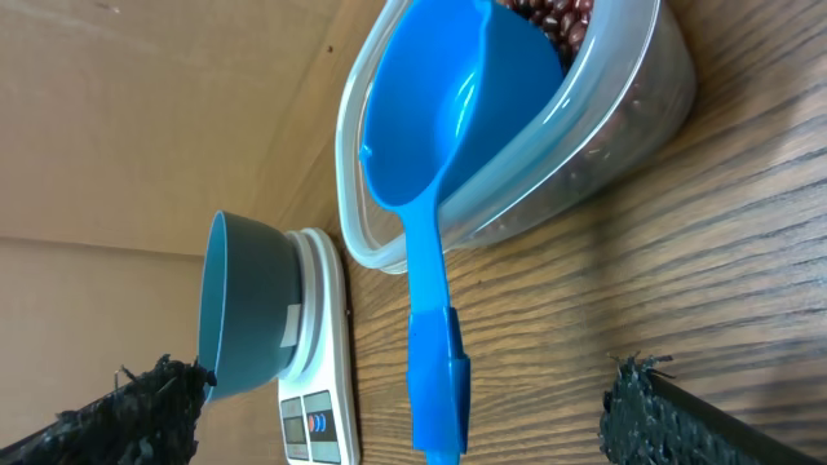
- How would the gripper need to translate, in its own coordinates, for its tips to touch the blue scoop?
[A] 2.0 cm to the right, 5.9 cm up, 5.6 cm forward [B] 2.0 cm to the right, 5.9 cm down, 5.6 cm forward
- A
- Does the white scale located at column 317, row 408 lie closer than 60 cm to the tips of the claw?
[A] No [B] Yes
- B
